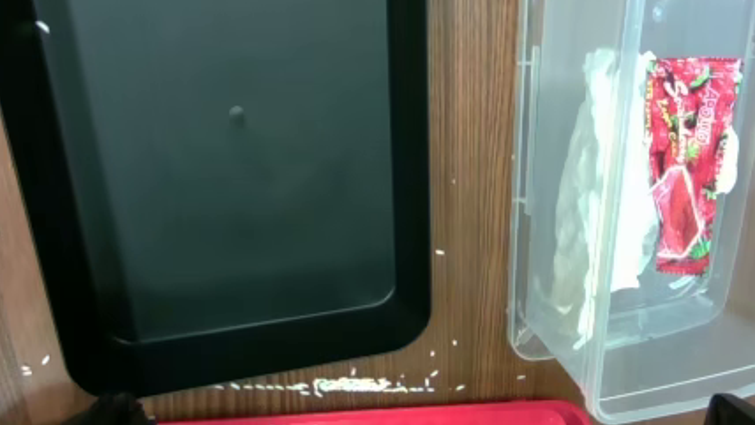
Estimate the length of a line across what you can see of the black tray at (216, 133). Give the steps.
Real size ≈ 20.5 cm
Edges: (12, 150), (427, 144)
Size in pixels = √((427 − 12)² + (150 − 144)²) = 415 px
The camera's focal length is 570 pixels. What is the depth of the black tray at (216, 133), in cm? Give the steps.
Distance = focal length × real size ÷ size in pixels = 570 × 20.5 ÷ 415 = 28.2 cm
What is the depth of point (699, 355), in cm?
38.2
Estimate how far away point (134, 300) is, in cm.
30.9
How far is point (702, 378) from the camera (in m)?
0.339
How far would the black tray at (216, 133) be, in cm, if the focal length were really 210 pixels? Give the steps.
Distance = focal length × real size ÷ size in pixels = 210 × 20.5 ÷ 415 = 10.4 cm
